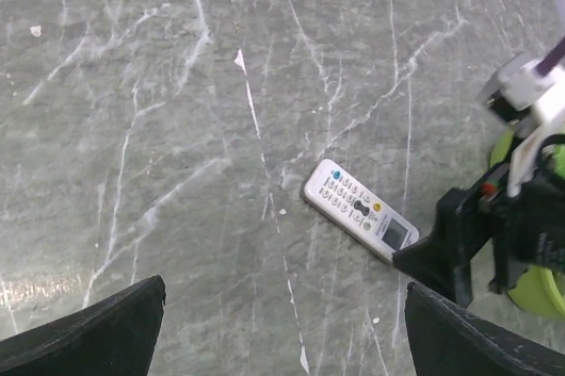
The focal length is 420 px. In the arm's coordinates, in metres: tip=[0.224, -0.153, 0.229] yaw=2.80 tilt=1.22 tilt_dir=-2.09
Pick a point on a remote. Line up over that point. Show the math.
Remote: at (334, 192)
Going straight down, the gripper lands at: (177, 330)
Offset right in the picture ≈ 0.131 m
Offset up in the picture ≈ 0.137 m
Picture right, in the arm's axes = (cos(yaw), sin(yaw)) = (cos(2.80), sin(2.80)) = (-0.942, 0.335)
Picture up, in the arm's axes = (-sin(yaw), cos(yaw)) = (-0.335, -0.942)
Move = offset right × picture right + offset up × picture up = 0.131 × (-0.942, 0.335) + 0.137 × (-0.335, -0.942) = (-0.169, -0.085) m
Goal = tip + move = (0.224, -0.153) + (-0.169, -0.085) = (0.055, -0.238) m
Distance to move = √((-0.169)² + (-0.085)²) = 0.189 m
Lined up already (within 0.02 m)? 0.189 ≥ 0.02, so no
